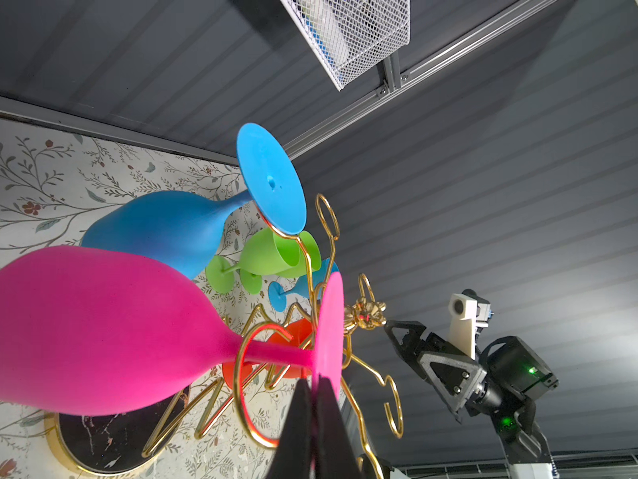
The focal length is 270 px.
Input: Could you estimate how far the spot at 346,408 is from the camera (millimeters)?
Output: 811 millimeters
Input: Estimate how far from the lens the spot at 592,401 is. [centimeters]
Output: 67.4 centimeters
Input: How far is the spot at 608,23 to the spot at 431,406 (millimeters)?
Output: 973 millimeters
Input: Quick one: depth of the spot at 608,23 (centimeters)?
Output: 59.7 centimeters
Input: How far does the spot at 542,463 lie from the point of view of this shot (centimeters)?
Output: 41.4 centimeters
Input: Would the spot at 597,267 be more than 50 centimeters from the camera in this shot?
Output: yep
